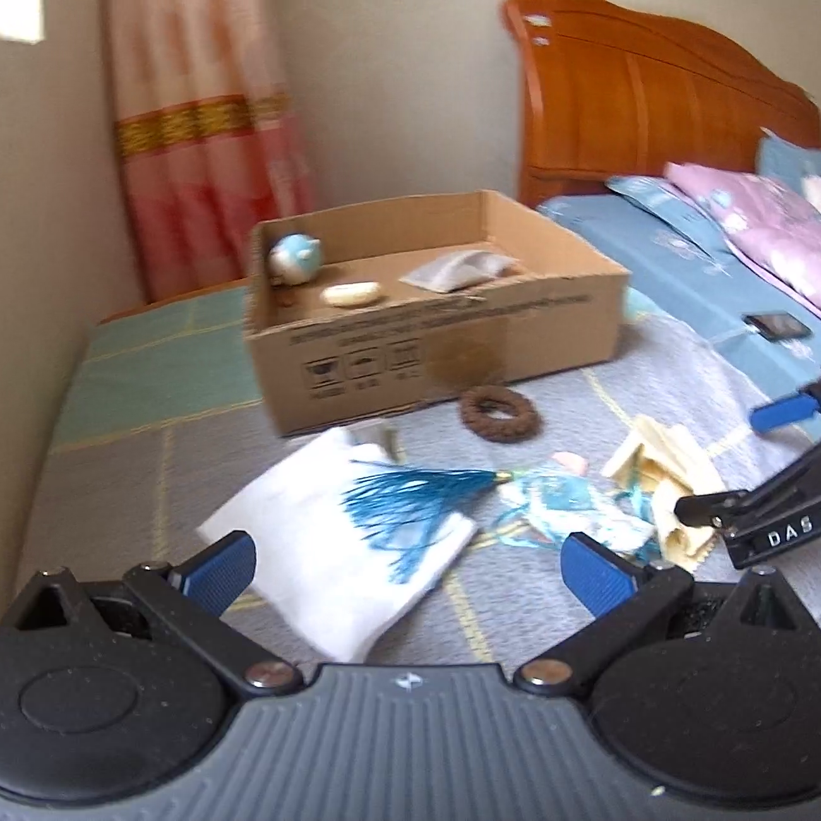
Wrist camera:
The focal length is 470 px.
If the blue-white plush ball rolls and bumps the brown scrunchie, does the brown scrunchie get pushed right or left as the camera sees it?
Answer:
right
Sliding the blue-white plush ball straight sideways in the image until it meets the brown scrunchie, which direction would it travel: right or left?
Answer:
right
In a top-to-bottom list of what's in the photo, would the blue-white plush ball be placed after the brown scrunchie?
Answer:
no
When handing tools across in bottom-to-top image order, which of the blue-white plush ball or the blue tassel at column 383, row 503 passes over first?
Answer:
the blue tassel
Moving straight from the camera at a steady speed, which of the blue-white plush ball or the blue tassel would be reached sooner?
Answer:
the blue tassel
